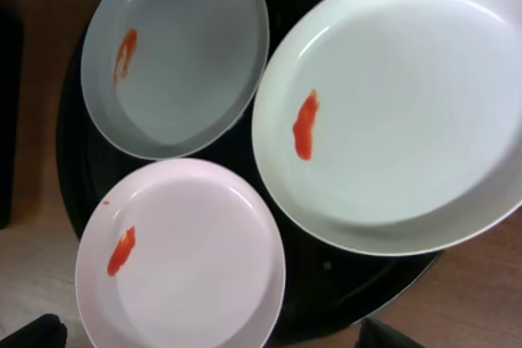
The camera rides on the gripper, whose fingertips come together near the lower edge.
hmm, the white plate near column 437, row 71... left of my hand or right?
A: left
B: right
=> B
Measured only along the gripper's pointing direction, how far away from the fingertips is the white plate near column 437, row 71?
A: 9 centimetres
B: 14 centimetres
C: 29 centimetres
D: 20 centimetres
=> D
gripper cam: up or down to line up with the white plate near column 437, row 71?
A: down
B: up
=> B
